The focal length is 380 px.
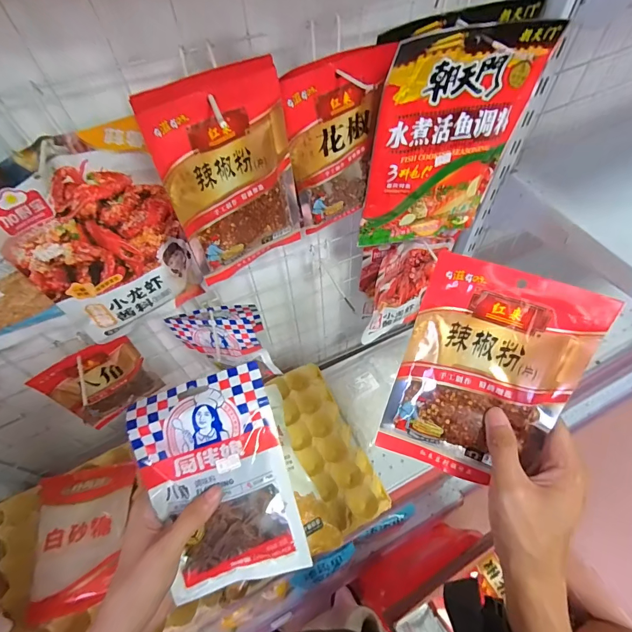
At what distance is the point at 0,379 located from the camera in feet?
1.67

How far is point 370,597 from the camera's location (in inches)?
46.15

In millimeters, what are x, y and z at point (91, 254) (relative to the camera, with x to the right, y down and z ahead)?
(-235, -65, 395)

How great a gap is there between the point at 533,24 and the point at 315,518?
2.162 feet

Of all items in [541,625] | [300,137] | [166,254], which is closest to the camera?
[541,625]

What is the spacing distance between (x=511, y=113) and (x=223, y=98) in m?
0.33

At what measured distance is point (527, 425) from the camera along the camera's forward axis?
0.30 metres

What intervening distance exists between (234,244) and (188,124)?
0.397ft

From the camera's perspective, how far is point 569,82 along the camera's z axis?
0.52 meters

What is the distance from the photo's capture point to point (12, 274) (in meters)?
0.37

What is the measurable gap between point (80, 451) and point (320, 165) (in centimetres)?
67.5

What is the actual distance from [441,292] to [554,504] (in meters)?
0.17

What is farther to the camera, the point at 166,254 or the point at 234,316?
the point at 234,316

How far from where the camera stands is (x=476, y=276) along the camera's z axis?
294mm

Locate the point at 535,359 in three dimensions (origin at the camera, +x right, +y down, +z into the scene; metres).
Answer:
(0.173, 0.035, 0.297)

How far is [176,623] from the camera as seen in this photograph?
1.691 feet

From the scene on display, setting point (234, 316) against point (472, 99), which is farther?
point (234, 316)

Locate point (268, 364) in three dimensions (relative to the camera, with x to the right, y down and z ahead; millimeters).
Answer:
(-78, 80, 621)

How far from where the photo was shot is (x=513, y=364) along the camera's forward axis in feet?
0.99

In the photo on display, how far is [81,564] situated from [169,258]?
0.46 metres

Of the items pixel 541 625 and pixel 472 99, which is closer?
pixel 541 625

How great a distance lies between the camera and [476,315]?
30.5 cm

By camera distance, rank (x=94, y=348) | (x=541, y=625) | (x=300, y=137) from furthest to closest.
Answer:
(x=94, y=348) > (x=300, y=137) > (x=541, y=625)
